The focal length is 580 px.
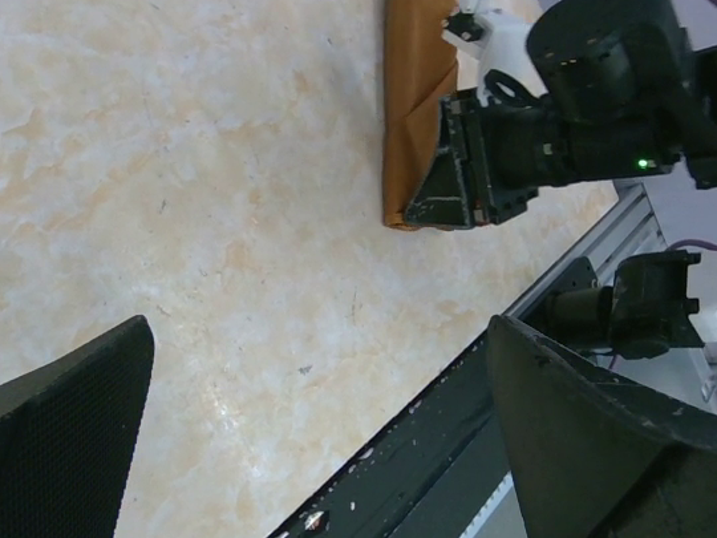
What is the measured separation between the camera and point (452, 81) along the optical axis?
54.0 cm

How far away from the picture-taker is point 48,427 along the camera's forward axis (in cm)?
8.9

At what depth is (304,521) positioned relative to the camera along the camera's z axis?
406 mm

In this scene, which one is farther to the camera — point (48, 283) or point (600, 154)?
point (600, 154)

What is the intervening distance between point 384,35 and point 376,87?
5.8 centimetres

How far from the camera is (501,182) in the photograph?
0.416m

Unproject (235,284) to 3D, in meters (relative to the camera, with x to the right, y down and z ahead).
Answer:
(-0.087, 0.011, 0.401)

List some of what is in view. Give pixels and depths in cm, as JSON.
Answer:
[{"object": "long strip", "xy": [416, 71], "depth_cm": 51.9}]

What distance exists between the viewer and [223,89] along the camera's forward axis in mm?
418

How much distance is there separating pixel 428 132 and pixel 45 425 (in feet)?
1.501

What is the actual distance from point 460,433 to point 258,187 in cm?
27.8

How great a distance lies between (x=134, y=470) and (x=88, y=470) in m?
0.263

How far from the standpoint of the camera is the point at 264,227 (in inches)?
16.66

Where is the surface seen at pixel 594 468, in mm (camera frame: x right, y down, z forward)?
(37, 32, 94)

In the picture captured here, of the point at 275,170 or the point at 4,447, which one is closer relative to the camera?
the point at 4,447

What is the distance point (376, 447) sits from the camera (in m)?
0.457

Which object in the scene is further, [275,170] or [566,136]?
[275,170]

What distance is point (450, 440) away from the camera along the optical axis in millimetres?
508
